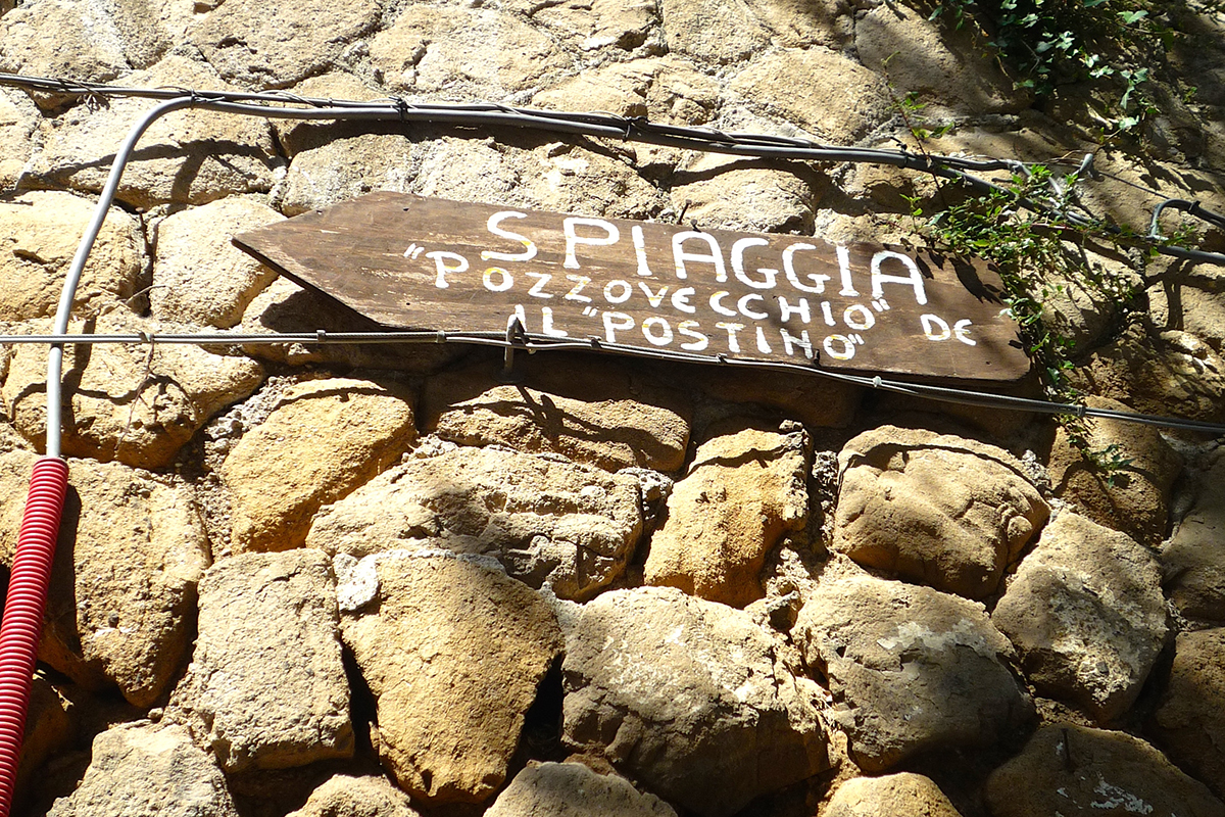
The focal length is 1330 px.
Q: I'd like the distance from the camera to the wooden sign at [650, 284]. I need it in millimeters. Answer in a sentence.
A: The wooden sign at [650, 284] appears at a camera distance of 1645 mm.
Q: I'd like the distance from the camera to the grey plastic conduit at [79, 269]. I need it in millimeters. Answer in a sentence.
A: The grey plastic conduit at [79, 269] appears at a camera distance of 1568 mm.
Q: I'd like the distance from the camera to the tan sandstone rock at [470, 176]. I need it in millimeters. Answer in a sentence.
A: The tan sandstone rock at [470, 176] appears at a camera distance of 1765 mm.
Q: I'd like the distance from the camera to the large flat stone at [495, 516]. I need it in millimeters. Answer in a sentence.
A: The large flat stone at [495, 516] appears at a camera distance of 1497 mm.
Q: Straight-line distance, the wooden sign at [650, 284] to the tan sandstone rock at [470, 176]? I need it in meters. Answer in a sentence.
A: The distance separating the wooden sign at [650, 284] and the tan sandstone rock at [470, 176] is roughly 0.307 m.
